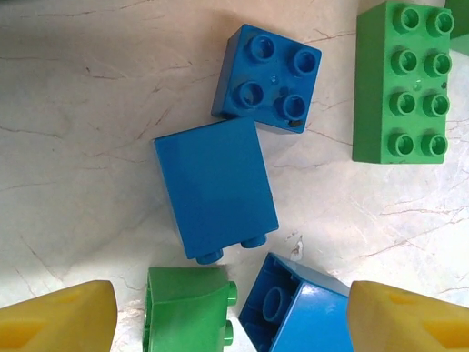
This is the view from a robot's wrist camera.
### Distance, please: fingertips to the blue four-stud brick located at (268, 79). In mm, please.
75 millimetres

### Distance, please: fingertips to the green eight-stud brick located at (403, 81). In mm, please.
107 millimetres

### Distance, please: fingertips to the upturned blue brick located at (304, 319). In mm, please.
42 millimetres

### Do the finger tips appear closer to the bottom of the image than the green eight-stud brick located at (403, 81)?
yes

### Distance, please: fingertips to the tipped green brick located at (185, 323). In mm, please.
30 millimetres

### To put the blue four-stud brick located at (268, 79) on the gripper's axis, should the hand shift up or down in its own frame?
up

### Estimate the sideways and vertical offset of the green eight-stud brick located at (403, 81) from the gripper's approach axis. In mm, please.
right by 68 millimetres, then up by 41 millimetres

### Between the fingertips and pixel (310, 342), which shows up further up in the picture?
the fingertips

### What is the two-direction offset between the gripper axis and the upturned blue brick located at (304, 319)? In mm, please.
right by 25 millimetres, then down by 29 millimetres

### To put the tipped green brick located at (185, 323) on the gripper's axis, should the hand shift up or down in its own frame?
down

